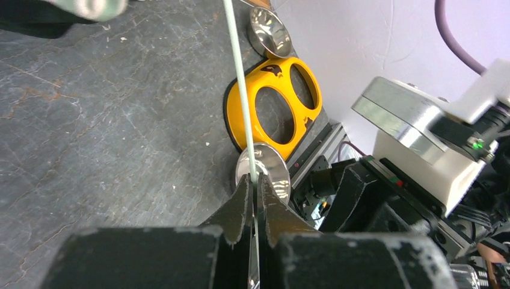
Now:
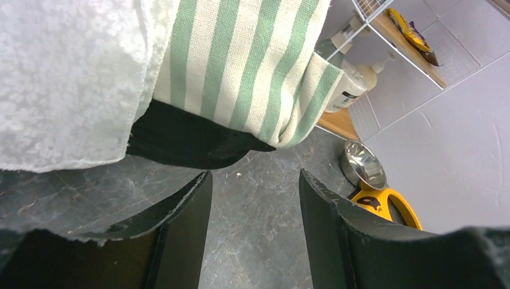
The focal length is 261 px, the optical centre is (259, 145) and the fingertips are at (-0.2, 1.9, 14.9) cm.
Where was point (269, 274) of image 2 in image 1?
[166, 131]
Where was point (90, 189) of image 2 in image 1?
out of view
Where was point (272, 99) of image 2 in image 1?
out of view
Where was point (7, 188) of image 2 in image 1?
out of view
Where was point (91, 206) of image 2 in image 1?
out of view
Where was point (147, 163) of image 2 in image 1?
out of view
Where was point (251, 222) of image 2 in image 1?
[143, 87]
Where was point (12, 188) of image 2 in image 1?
out of view
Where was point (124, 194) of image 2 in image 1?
out of view
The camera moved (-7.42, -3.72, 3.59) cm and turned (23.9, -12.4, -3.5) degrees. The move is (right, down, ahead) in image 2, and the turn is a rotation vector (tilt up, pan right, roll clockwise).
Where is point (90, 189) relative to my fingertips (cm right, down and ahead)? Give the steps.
Same point in image 1: out of view, so can't triangulate
Estimated depth ≈ 27.5 cm
Right of the camera ≈ -18.0 cm
Down from the camera ≈ 4.8 cm
Offset = (right, down, depth) − fingertips = (-18.0, 4.8, 27.5) − (-0.2, 1.9, 14.9) = (-17.8, 2.9, 12.6) cm
Is that point where the fingertips would close? no
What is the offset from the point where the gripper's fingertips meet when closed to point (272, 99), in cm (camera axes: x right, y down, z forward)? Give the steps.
Same point in image 1: out of view, so can't triangulate
Estimated depth ≈ 14.5 cm
Right of the camera = (x − centre x) × depth ÷ focal length = (272 − 259) × 14.5 ÷ 261 = 0.7 cm
Down from the camera = (y − centre y) × depth ÷ focal length = (99 − 145) × 14.5 ÷ 261 = -2.6 cm
Offset = (right, down, depth) − fingertips = (0.7, -2.6, 14.5) − (-0.2, 1.9, 14.9) = (0.9, -4.5, -0.4) cm
Is that point where the fingertips would close? no
